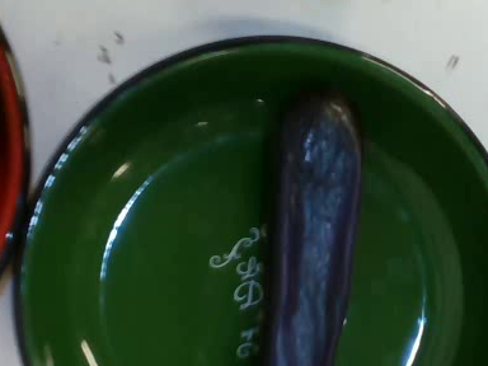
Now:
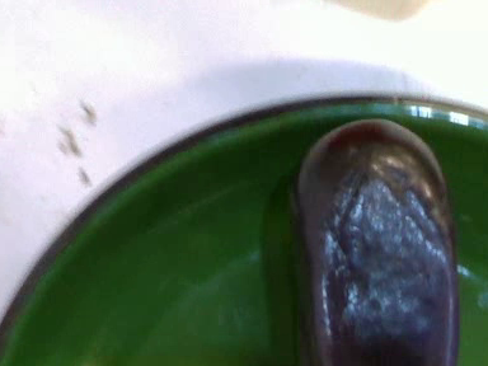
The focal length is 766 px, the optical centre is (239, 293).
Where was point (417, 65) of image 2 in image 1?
[339, 30]
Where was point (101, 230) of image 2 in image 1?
[124, 105]
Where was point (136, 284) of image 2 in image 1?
[141, 150]
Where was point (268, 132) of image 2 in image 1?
[236, 55]
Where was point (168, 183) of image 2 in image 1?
[169, 81]
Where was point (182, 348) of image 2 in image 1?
[167, 198]
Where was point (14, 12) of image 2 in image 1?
out of view
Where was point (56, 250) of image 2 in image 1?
[95, 113]
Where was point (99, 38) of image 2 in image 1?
out of view
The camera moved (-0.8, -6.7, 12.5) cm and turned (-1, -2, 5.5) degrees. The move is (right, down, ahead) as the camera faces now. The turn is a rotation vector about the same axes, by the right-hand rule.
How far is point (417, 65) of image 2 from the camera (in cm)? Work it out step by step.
In image 1: (339, 30)
Lens distortion: small
With the camera's turn undone = (339, 30) rotated by (1, 2, -5.5) degrees = (340, 4)
Shift in x = 340 - 417 = -77 px
Pixels from centre = 340 - 239 = 101 px
Depth = (focal length * move right - pixels from centre * move ahead) / shift = (766 * (-0.8) - 101 * 12.5) / (-77) = (-612.8 - 1262.5) / (-77) = -1875.3 / (-77) = 24.4 cm
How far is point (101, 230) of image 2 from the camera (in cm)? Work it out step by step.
In image 1: (124, 105)
Lens distortion: small
With the camera's turn undone = (124, 105) rotated by (1, 2, -5.5) degrees = (133, 102)
Shift in y = 102 - 230 = -128 px
Pixels from centre = 102 - 293 = -191 px
Depth = (focal length * move down - pixels from centre * move ahead) / shift = (766 * (-6.7) - (-191) * 12.5) / (-128) = (-5132.2 - (-2387.5)) / (-128) = -2744.7 / (-128) = 21.4 cm
